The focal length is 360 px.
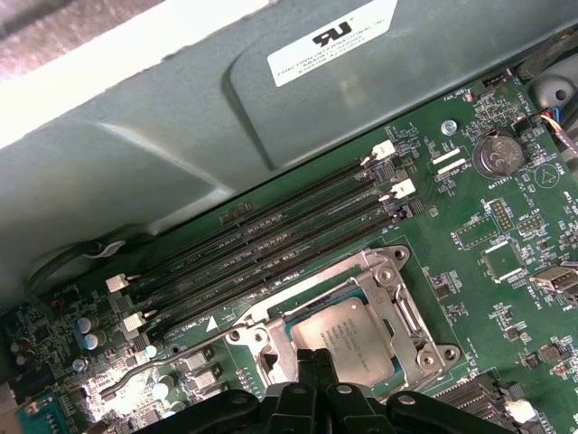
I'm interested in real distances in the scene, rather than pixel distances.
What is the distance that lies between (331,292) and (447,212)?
0.235 ft

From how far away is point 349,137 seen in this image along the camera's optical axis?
18.3cm

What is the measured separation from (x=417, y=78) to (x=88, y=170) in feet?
0.405

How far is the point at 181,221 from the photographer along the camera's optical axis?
7.45 inches

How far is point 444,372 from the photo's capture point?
0.177 metres

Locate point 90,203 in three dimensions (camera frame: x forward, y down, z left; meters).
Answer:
(0.117, -0.006, 0.066)

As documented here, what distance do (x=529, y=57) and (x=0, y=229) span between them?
9.09 inches

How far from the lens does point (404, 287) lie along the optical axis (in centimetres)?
17.6

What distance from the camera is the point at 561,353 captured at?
176 millimetres

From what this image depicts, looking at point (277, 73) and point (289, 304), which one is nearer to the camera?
point (277, 73)

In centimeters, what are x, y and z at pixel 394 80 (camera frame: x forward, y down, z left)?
(13.0, -5.1, -3.8)

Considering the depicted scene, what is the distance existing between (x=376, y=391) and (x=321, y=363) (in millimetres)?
61

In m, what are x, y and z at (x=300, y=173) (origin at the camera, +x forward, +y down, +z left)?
(0.185, -0.025, -0.006)

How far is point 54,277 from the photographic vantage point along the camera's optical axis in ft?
0.563

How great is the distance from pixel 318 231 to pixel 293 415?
0.102 meters

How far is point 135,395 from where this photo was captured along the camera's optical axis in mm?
186

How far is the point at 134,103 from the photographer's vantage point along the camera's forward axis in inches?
2.55

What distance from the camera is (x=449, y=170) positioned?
183mm

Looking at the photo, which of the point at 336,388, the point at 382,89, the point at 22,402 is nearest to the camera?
the point at 336,388

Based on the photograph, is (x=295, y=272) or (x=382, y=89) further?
(x=295, y=272)

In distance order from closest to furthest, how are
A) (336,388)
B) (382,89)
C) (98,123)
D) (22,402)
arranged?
1. (98,123)
2. (336,388)
3. (382,89)
4. (22,402)

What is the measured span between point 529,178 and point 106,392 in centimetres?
24.7

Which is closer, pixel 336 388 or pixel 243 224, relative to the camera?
pixel 336 388
